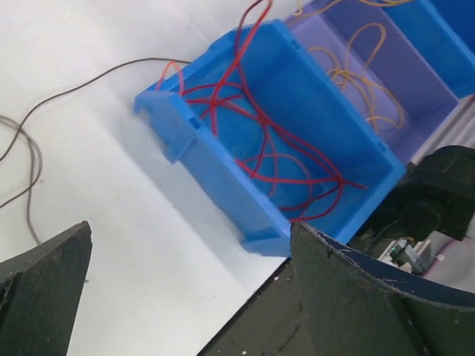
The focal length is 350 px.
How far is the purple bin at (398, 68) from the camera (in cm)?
49.2
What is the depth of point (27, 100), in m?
0.379
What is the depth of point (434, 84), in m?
0.453
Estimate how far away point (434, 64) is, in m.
0.441
